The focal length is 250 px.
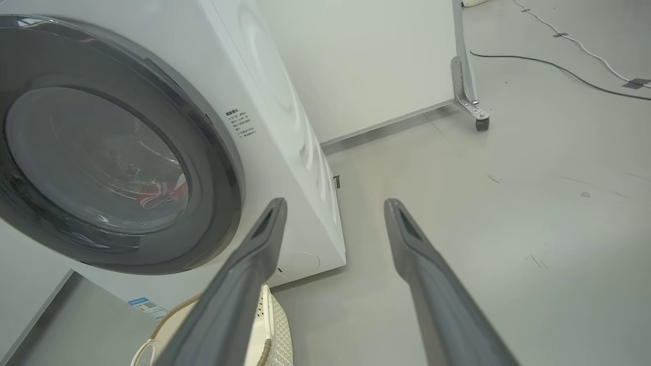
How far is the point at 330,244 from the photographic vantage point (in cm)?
53.6

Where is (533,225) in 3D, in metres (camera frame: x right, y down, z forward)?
(0.448, 0.095, 0.529)

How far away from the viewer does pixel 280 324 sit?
45.8cm

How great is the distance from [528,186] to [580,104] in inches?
16.72

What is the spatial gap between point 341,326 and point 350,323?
0.068ft

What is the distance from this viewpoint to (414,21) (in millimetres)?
759

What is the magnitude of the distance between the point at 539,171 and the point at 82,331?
146.1cm

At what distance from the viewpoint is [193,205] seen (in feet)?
1.356

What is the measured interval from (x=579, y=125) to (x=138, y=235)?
1.137 metres

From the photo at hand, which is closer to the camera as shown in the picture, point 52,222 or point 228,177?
point 228,177

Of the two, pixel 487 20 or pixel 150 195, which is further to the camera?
pixel 487 20

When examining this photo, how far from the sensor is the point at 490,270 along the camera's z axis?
49.1 centimetres

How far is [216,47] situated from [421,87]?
773mm

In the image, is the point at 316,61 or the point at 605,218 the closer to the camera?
the point at 605,218

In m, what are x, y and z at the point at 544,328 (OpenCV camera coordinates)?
(0.354, 0.238, 0.388)

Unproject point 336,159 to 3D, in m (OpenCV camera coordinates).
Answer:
(0.050, -0.087, 1.020)

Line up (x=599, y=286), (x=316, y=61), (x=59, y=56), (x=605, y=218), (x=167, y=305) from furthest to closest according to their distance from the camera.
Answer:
(x=316, y=61) > (x=167, y=305) > (x=605, y=218) > (x=599, y=286) > (x=59, y=56)

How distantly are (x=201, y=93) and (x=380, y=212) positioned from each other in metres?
0.542

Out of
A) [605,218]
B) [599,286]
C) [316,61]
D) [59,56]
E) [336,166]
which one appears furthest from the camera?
[336,166]

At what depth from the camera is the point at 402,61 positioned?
83.2 centimetres

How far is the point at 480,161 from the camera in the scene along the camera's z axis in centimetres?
73.2

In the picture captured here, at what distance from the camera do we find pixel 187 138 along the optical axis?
33.8 cm

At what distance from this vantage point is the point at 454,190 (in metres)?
0.685
